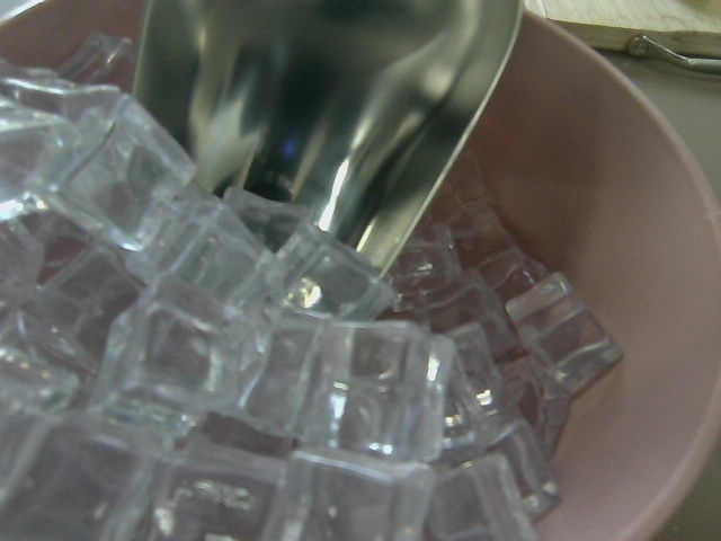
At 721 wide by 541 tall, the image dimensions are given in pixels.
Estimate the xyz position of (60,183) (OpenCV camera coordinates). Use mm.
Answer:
(-59, -18, 103)

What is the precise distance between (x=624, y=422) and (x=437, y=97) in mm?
104

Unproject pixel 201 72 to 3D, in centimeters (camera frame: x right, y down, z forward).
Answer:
(-4.8, -6.0, 15.6)

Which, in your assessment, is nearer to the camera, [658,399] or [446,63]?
[658,399]

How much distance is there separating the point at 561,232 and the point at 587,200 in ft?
0.048

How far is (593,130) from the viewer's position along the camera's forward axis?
0.591 feet

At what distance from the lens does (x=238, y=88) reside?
16.0 centimetres

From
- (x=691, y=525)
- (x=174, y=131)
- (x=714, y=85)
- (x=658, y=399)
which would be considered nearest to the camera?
(x=658, y=399)

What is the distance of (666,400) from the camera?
132mm

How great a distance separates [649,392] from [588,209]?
7.2cm

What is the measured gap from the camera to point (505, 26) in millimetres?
152

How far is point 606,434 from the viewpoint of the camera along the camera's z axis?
136mm

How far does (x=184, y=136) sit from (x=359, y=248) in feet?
0.205

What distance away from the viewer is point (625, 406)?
0.140 metres

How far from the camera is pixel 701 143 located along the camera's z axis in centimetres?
30.5

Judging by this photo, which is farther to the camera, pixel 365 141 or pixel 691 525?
pixel 691 525

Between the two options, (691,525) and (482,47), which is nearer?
(482,47)

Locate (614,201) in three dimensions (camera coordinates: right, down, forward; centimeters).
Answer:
(8.6, -2.4, 17.7)

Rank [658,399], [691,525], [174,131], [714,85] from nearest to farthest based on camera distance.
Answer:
1. [658,399]
2. [174,131]
3. [691,525]
4. [714,85]

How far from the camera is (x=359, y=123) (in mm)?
160

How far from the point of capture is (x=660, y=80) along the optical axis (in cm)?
33.5

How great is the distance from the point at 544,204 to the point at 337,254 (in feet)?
0.341
